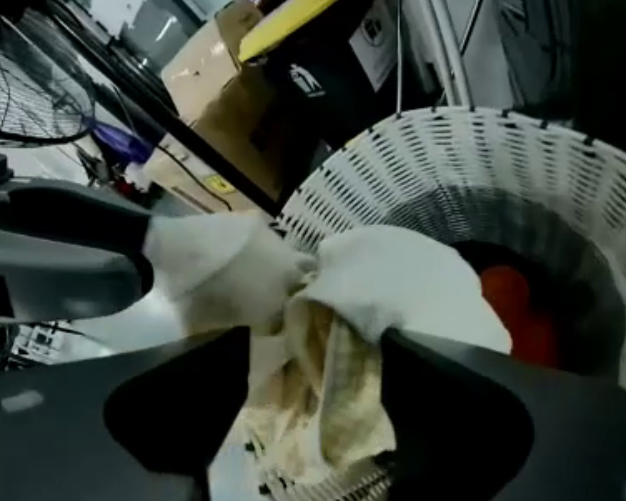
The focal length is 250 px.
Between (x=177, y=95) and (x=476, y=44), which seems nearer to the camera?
(x=476, y=44)

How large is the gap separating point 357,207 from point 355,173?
50mm

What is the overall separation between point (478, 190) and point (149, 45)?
6.797 feet

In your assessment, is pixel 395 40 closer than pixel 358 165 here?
No

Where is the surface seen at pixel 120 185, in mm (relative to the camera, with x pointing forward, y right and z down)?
(2324, -2123, -646)

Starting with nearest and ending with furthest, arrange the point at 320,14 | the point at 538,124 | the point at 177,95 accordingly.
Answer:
the point at 538,124, the point at 320,14, the point at 177,95

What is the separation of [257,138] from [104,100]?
232.4 cm

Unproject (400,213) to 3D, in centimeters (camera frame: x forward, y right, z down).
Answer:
(38.1, 13.8, -5.6)

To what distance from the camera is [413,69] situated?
25.19 inches

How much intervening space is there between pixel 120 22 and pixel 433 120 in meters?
2.106

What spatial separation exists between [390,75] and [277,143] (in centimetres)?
47.9

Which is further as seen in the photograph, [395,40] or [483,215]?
[395,40]

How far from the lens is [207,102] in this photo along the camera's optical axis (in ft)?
2.229

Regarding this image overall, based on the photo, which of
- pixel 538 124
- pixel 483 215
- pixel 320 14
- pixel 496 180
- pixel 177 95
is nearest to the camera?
pixel 538 124

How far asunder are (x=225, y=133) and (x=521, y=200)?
0.776 m

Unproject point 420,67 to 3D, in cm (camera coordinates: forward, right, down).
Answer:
(66.1, 36.1, -59.8)

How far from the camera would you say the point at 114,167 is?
223.2cm

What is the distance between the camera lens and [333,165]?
0.313 m

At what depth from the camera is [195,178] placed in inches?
31.33

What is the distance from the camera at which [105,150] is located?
6.731 feet

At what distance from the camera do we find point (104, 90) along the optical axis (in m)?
1.687

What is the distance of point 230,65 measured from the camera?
2.326ft

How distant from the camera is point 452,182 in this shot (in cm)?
32.3
